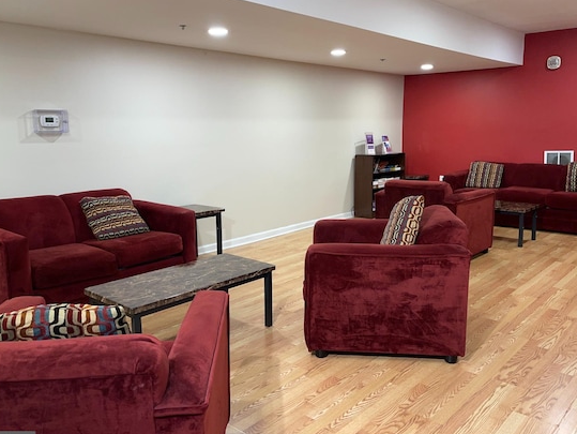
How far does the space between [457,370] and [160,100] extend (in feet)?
11.7

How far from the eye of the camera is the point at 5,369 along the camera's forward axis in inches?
49.6

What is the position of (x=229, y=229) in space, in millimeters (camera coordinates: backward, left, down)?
(-5554, 653, 141)

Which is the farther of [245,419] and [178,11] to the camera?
[178,11]

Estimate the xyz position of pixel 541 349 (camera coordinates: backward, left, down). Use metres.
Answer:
(-2.97, -1.50, 0.79)

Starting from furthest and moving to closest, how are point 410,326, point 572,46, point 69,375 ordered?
point 572,46, point 410,326, point 69,375

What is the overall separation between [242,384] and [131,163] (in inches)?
108

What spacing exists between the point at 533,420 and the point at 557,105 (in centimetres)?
535

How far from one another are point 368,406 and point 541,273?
2.76m

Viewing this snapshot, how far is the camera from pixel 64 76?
4.10m

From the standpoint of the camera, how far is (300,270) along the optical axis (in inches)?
183

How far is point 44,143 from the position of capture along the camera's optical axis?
13.3 ft

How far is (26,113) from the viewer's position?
12.9 feet

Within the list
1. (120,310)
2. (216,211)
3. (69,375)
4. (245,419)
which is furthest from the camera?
(216,211)

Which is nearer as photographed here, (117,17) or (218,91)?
(117,17)

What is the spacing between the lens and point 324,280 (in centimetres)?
272

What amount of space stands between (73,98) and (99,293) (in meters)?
2.19

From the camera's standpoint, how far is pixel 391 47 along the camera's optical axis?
4.94m

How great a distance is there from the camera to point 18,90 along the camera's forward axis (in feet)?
12.6

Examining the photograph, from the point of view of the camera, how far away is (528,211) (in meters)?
5.14

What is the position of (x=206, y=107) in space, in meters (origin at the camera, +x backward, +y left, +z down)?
(-5.17, 0.86, -1.14)

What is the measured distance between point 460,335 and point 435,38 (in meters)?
3.24
